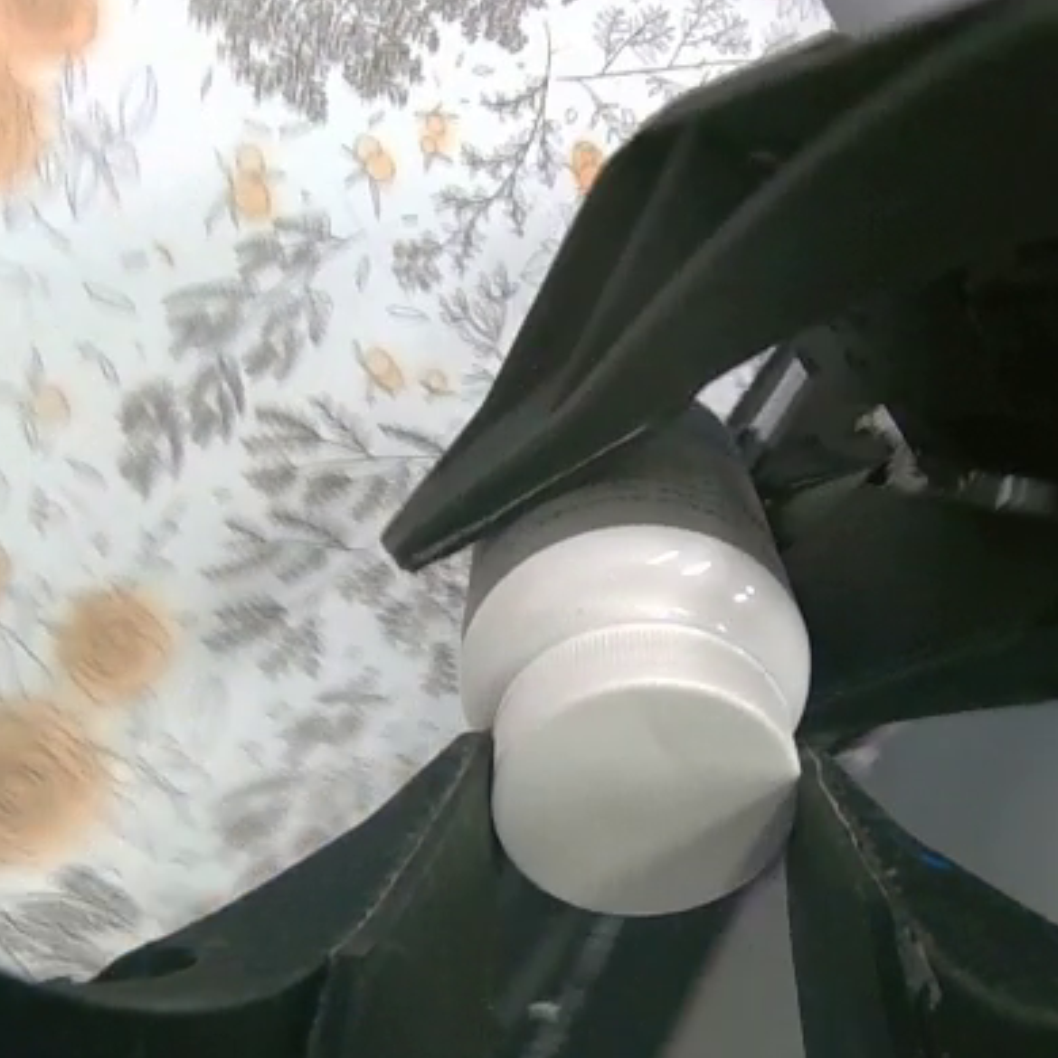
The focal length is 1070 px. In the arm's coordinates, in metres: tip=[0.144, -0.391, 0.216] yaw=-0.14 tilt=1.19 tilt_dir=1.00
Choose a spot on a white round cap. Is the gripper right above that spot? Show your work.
White round cap: at (644, 785)
Spot straight below the gripper: (129, 765)
Offset right in the image ≈ -0.014 m, after correcting for the viewing angle (in raw pixels, the point is right of the landing spot)
Offset up in the image ≈ -0.003 m
Image right, in the arm's axes = (cos(yaw), sin(yaw)) = (cos(-0.14), sin(-0.14)) = (0.990, -0.140)
Image up, in the arm's axes = (-sin(yaw), cos(yaw)) = (0.140, 0.990)
Move = offset right × image right + offset up × image up = -0.014 × (0.990, -0.140) + (-0.003) × (0.140, 0.990) = (-0.014, -0.001) m
Goal = tip + move = (0.144, -0.391) + (-0.014, -0.001) = (0.130, -0.392) m
Distance to move = √((-0.014)² + (-0.001)²) = 0.014 m
Lined up (within 0.02 m)? 0.014 < 0.02, so yes
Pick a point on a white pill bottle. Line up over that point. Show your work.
White pill bottle: at (633, 630)
Spot straight below the gripper: (129, 765)
Offset right in the image ≈ -0.016 m, after correcting for the viewing angle (in raw pixels, the point is right of the landing spot)
Offset up in the image ≈ 0.016 m
Image right, in the arm's axes = (cos(yaw), sin(yaw)) = (cos(-0.14), sin(-0.14)) = (0.990, -0.140)
Image up, in the arm's axes = (-sin(yaw), cos(yaw)) = (0.140, 0.990)
Move = offset right × image right + offset up × image up = -0.016 × (0.990, -0.140) + 0.016 × (0.140, 0.990) = (-0.014, 0.018) m
Goal = tip + move = (0.144, -0.391) + (-0.014, 0.018) = (0.130, -0.373) m
Distance to move = √((-0.014)² + 0.018²) = 0.023 m
Already lined up (within 0.02 m)? 0.023 ≥ 0.02, so no
